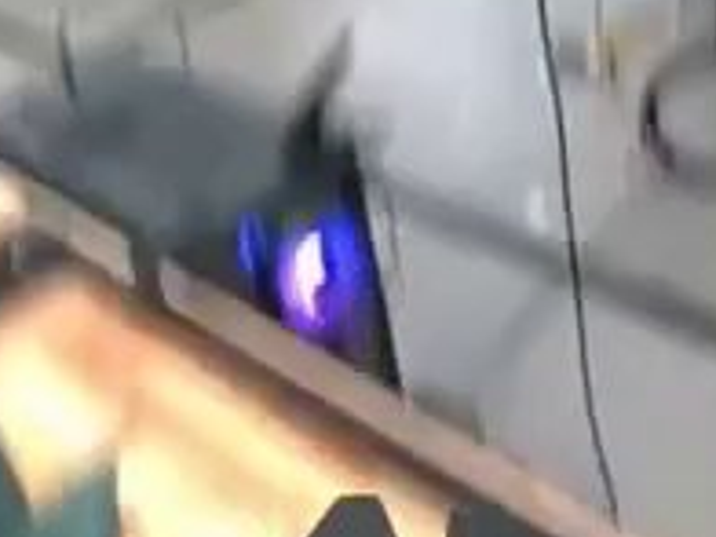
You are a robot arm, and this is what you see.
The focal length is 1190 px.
Which object has the greater depth, the spot at pixel (31, 465) or the spot at pixel (494, 38)?

The spot at pixel (494, 38) is further.

Is the spot at pixel (462, 115) less than 3.7 metres away from where the picture was taken? (Y/N)

Y

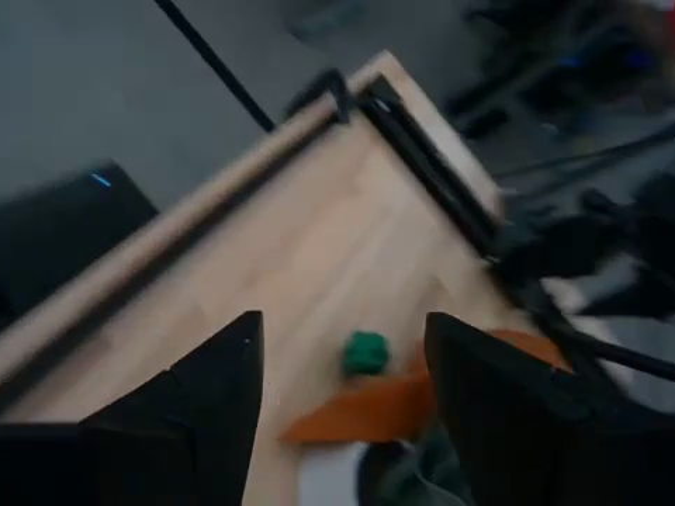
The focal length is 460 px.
Which object has the greater depth, the spot at pixel (117, 357) or the spot at pixel (288, 56)?

The spot at pixel (288, 56) is further.

Is the spot at pixel (62, 103) less than 0.53 metres away from where the picture was taken? (Y/N)

N

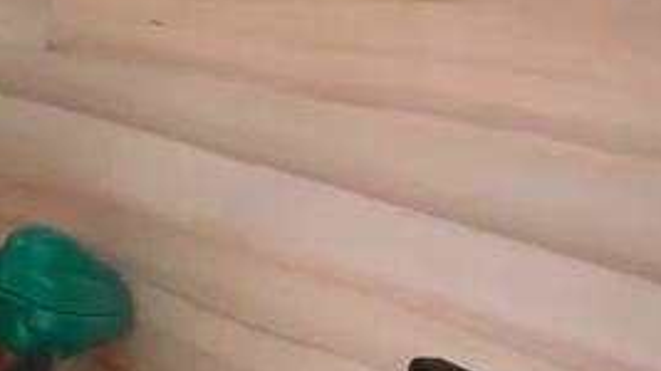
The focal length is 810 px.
Is the spot at pixel (80, 139) less than 0.2 metres away from where the picture was taken? (Y/N)

N

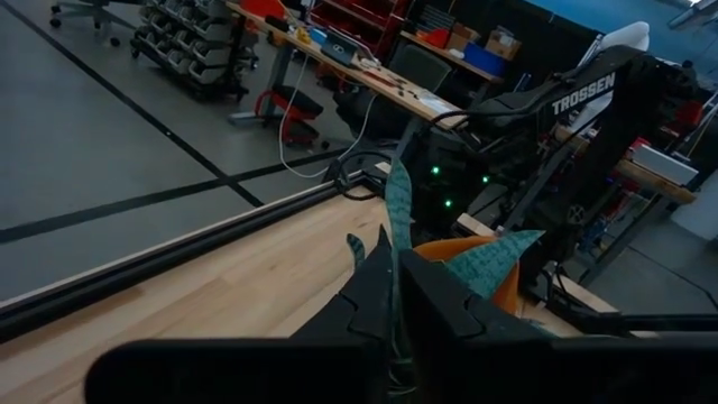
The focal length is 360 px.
Is the spot at pixel (668, 296) less than 6 metres away from where the picture was taken? (Y/N)

Y

